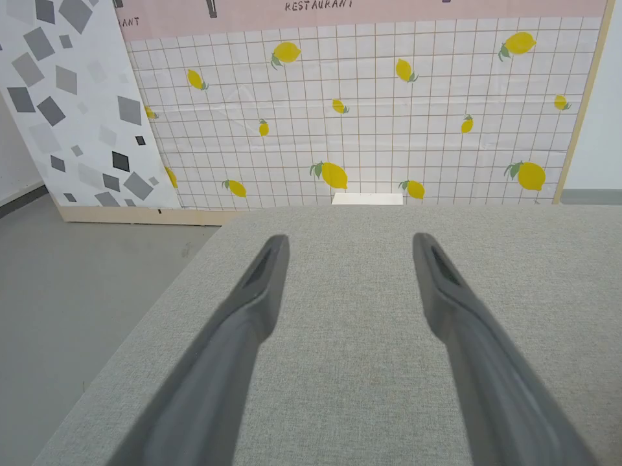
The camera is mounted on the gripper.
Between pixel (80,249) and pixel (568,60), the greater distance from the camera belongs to pixel (80,249).
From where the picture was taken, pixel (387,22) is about 708 millimeters away.
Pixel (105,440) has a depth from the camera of 239 millimeters.
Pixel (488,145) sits 803 millimeters from the camera.
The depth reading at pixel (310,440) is 217 millimeters.
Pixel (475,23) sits 669 millimeters from the camera.
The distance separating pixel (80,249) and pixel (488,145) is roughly 1320 millimeters.
